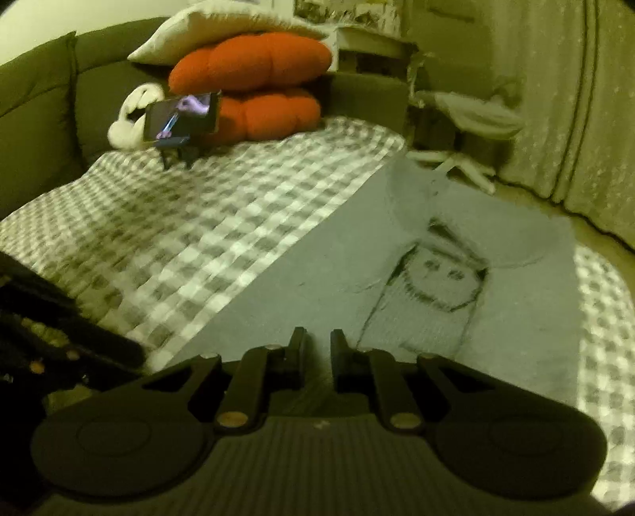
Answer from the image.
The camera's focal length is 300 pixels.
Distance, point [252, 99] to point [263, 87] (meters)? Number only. 0.040
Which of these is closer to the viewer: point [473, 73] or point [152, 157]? point [152, 157]
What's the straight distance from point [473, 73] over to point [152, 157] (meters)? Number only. 1.593
